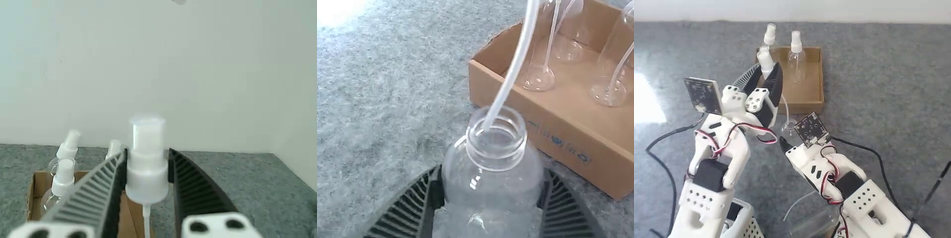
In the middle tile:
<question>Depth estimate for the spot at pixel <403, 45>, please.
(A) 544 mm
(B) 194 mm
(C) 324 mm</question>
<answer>(C)</answer>
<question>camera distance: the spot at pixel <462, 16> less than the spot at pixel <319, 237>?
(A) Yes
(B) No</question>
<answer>(B)</answer>
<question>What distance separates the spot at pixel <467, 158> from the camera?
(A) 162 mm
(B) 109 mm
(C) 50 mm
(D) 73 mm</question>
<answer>(B)</answer>
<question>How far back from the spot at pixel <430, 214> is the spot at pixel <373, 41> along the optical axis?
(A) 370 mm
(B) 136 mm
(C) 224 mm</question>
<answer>(C)</answer>
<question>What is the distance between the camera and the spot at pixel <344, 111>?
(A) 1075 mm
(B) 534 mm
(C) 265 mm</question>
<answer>(C)</answer>
